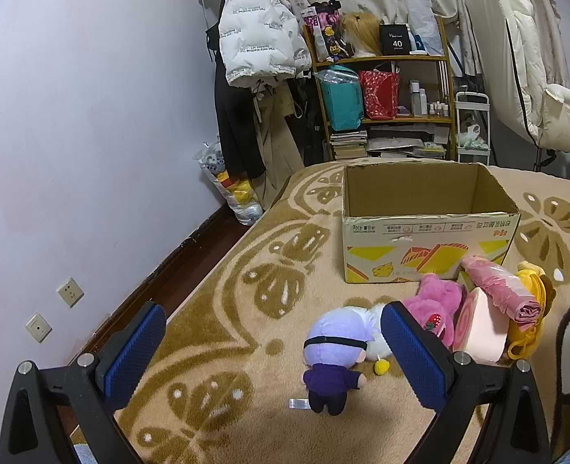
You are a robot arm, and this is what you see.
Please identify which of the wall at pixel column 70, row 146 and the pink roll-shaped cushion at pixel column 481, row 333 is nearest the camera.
The pink roll-shaped cushion
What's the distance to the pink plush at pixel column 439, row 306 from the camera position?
8.8 inches
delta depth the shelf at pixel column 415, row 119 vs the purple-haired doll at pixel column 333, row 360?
34.2 inches
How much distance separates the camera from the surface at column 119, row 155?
33.7 inches
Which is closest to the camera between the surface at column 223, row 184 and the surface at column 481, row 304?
The surface at column 481, row 304
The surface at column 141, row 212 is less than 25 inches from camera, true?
No
